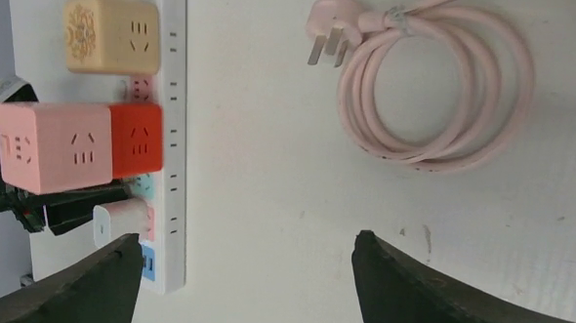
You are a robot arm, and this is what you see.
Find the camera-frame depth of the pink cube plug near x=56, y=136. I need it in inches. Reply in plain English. The camera sees the pink cube plug near x=56, y=136 at a depth of 11.6 inches.
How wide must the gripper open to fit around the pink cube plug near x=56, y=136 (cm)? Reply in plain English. Measured across, the pink cube plug near x=56, y=136 comes to 7.8 centimetres.
